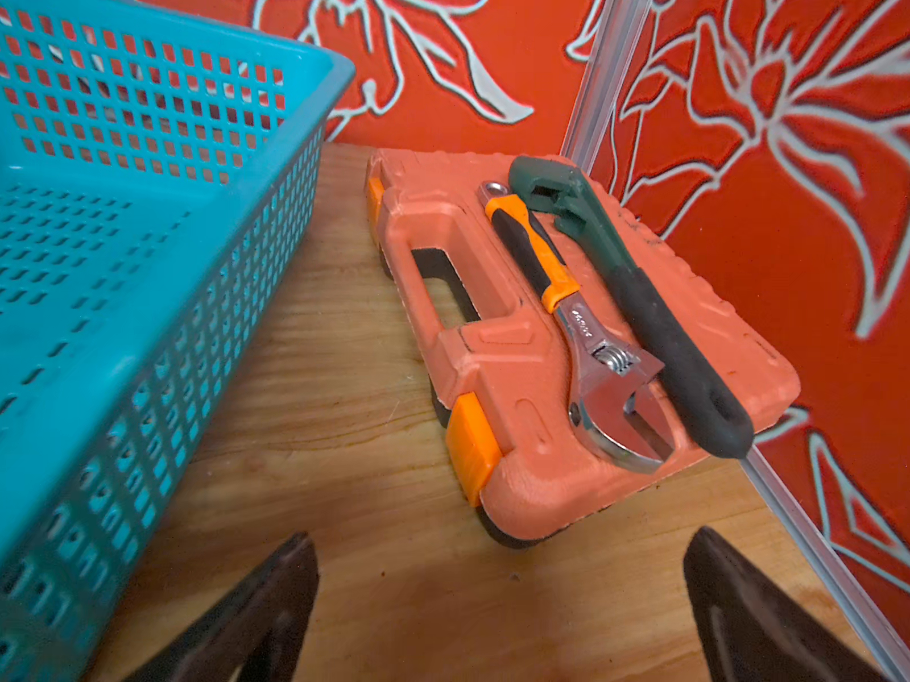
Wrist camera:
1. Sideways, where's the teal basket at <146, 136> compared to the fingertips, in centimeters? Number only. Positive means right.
-25.9
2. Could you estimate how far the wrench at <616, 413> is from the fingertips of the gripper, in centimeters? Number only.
7.2
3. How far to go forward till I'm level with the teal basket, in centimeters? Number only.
23.9
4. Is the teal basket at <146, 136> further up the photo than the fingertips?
yes
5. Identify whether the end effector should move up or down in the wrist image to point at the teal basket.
up
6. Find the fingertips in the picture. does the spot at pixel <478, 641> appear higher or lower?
lower
